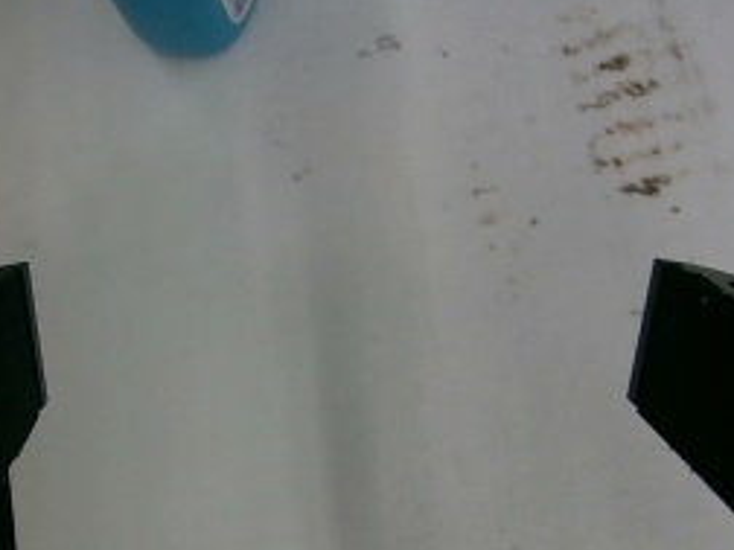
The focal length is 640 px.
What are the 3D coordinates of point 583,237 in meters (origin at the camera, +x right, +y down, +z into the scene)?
(0.073, -0.013, 0.230)

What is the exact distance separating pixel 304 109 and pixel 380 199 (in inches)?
1.74

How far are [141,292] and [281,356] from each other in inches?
2.21

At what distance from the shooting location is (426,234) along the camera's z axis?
228 millimetres

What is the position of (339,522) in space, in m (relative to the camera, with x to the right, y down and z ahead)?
(-0.010, 0.083, 0.217)

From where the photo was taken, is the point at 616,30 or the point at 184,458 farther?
the point at 616,30

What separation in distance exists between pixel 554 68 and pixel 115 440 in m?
0.206

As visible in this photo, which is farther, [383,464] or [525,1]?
[525,1]

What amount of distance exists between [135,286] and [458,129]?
130 millimetres

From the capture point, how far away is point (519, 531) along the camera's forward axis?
0.219m

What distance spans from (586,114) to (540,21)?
39mm

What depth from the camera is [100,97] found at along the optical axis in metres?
0.230

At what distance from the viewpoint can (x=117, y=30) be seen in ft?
0.766

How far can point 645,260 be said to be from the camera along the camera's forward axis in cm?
23.0

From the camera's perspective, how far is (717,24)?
240mm

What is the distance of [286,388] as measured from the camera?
221mm

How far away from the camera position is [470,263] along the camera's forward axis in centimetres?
22.8

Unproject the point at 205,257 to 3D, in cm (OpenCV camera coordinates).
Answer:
(-5.9, -0.6, 22.5)

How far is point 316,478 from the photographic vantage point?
21.8cm

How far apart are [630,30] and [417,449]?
166 millimetres

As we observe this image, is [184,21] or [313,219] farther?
[313,219]
